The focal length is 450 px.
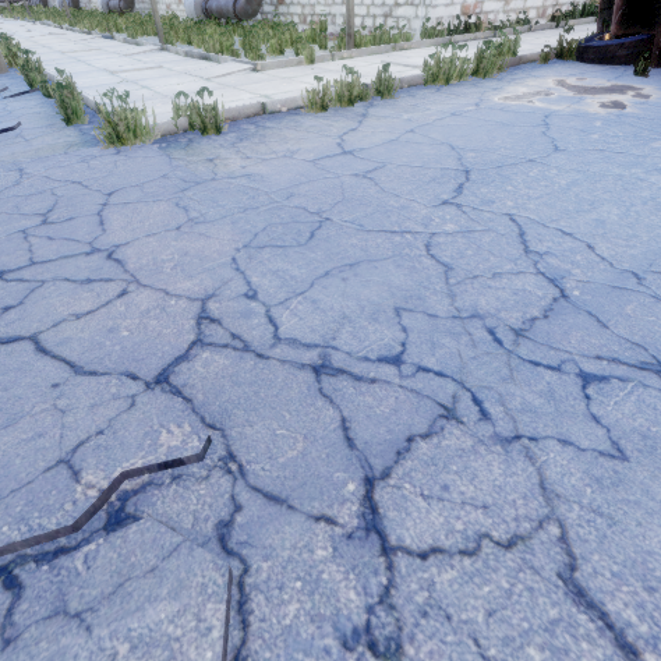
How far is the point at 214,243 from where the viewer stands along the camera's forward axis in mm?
2707

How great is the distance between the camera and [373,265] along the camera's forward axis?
2429 millimetres

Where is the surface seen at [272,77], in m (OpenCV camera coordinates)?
(-0.98, -4.26, 7.44)

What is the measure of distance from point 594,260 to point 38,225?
11.4 feet

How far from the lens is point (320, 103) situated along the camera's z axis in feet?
17.1

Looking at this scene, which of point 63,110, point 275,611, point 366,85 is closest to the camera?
point 275,611

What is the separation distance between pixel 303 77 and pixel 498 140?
4459 mm

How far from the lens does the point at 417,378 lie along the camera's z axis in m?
1.74

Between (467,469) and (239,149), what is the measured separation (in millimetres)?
3776

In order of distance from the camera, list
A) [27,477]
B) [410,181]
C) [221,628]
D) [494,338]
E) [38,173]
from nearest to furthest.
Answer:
[221,628]
[27,477]
[494,338]
[410,181]
[38,173]

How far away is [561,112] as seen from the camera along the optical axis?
4.90m

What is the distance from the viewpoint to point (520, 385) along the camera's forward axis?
169 centimetres

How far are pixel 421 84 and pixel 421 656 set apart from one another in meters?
6.97

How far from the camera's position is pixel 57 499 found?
1.31m

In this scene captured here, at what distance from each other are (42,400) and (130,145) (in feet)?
11.6

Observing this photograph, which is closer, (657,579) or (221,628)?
(221,628)

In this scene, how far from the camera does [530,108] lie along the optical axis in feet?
16.7

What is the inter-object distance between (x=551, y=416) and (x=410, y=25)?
1187 centimetres

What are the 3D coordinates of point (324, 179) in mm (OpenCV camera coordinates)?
(-51, -1198, 3515)

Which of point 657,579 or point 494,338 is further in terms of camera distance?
point 494,338

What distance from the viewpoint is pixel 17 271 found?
8.26 feet

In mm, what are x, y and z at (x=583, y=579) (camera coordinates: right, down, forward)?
(645, 634, 1152)
